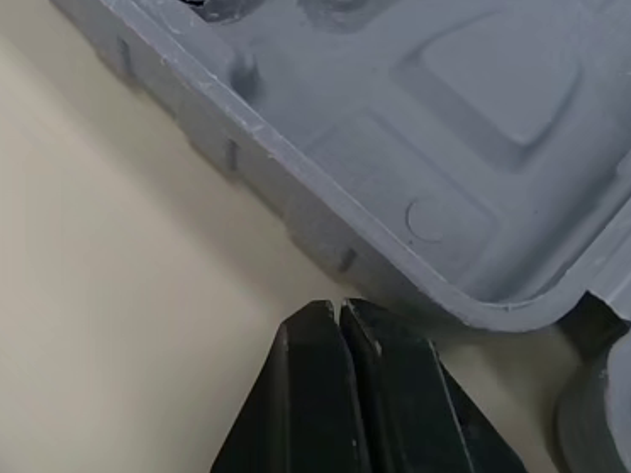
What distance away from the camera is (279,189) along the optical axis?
0.319 feet

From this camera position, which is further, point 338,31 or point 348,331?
point 338,31

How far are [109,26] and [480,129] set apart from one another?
0.068 metres

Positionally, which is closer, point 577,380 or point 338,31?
point 577,380

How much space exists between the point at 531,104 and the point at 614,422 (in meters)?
0.063

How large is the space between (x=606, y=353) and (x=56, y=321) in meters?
0.083

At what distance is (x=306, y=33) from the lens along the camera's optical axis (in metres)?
0.130

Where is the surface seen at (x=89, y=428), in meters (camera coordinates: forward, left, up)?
(0.098, 0.034, -0.029)

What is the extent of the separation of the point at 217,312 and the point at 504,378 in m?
0.049

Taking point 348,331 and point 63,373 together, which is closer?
point 348,331

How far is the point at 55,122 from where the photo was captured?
120 mm

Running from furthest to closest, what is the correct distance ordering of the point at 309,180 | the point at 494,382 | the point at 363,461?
the point at 494,382 → the point at 309,180 → the point at 363,461

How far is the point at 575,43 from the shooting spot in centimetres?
14.0

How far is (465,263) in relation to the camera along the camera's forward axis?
0.378ft

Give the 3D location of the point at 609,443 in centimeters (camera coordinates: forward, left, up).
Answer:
(9.3, -4.0, -2.8)

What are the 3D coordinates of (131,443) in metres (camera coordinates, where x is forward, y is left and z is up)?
(0.098, 0.027, -0.031)

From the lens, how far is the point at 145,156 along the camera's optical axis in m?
0.119

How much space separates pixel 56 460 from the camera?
95mm

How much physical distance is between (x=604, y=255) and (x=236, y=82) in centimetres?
6.2

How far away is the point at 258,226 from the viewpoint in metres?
0.115

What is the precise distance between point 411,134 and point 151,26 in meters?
0.051

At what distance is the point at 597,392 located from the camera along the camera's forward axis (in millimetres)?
96

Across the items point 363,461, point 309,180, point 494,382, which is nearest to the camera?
point 363,461
